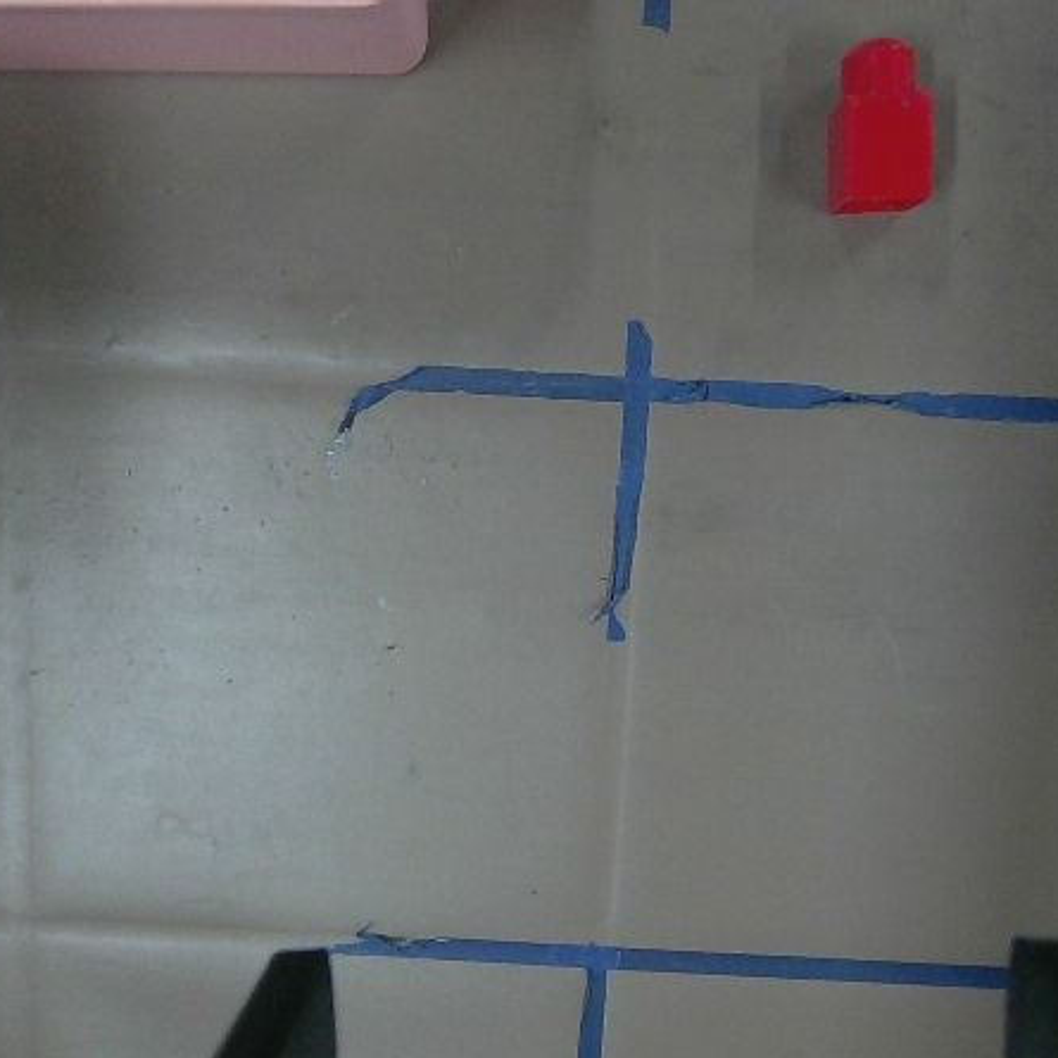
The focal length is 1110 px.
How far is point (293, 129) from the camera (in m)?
0.424
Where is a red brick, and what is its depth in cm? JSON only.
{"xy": [878, 127], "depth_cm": 39.6}
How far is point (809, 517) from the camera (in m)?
0.446
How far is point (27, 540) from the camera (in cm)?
44.8
